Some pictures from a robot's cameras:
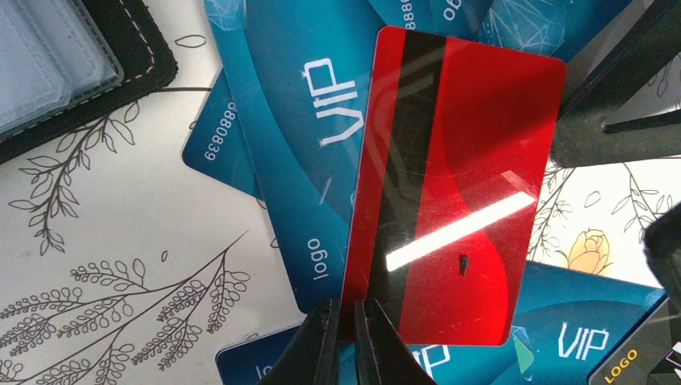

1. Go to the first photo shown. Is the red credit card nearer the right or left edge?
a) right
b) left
a
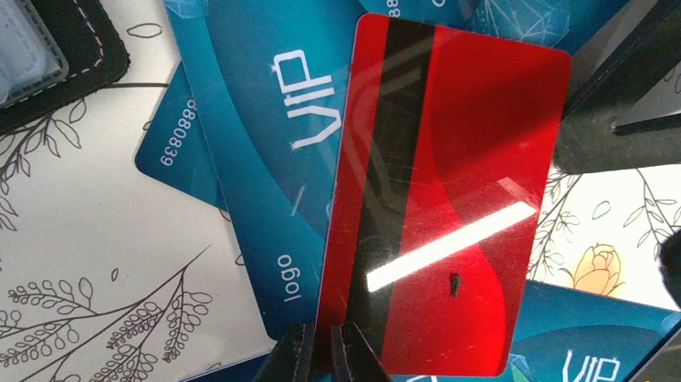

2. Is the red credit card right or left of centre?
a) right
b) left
a
